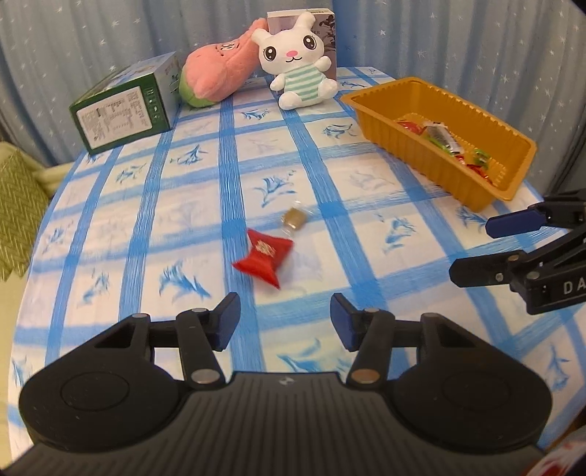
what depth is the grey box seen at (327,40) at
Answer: 45.7 cm.
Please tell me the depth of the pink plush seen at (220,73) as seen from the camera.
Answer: 46.6 cm.
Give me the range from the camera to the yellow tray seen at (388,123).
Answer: 31.2 cm.
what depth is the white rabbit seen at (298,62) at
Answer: 42.2 cm.
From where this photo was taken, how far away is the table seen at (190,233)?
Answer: 30.7 cm.
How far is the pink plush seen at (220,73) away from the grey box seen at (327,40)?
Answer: 22.9 cm.
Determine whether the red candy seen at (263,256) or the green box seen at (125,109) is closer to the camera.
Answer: The red candy.
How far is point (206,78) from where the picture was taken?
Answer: 45.3 cm.
